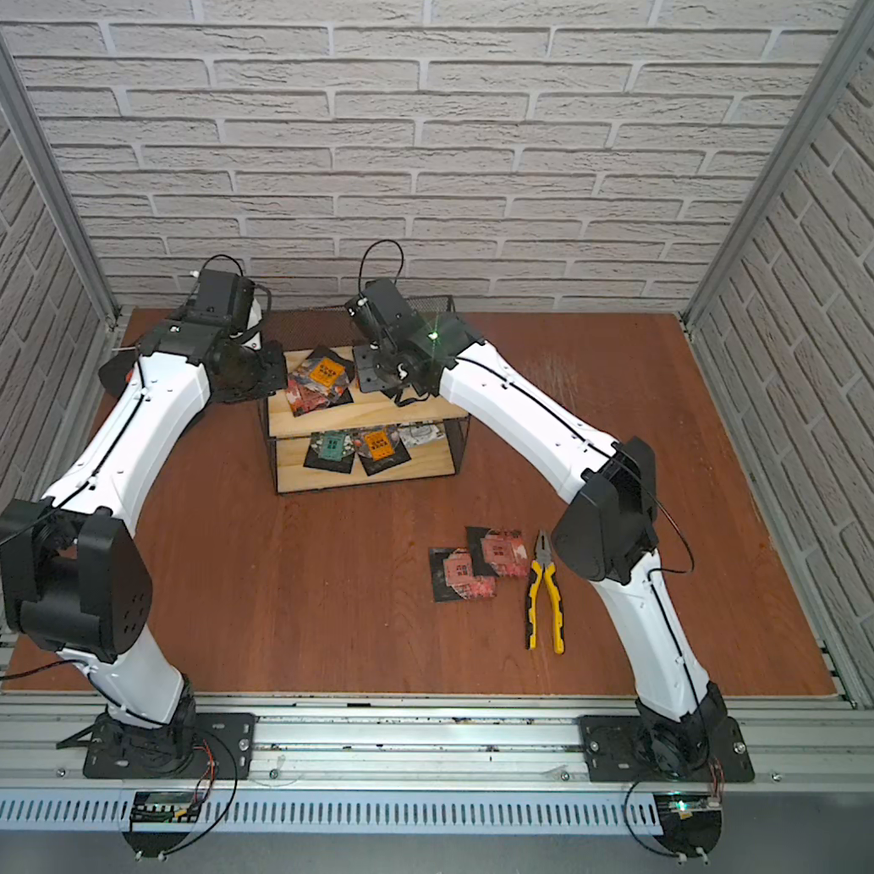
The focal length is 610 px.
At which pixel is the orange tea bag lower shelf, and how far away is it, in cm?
(379, 448), 100.3 cm
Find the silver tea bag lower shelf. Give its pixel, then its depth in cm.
(415, 433), 102.6 cm
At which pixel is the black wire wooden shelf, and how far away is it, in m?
(322, 431), 0.863 m
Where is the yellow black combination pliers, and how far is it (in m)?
(539, 575), 0.881 m
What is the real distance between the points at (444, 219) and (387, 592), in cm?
64.2
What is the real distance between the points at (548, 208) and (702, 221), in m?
0.28
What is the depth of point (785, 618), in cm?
86.7
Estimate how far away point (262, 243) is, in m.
1.15
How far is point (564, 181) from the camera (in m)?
1.04
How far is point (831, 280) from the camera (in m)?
0.90
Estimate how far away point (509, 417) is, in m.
0.60
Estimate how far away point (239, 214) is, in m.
1.09
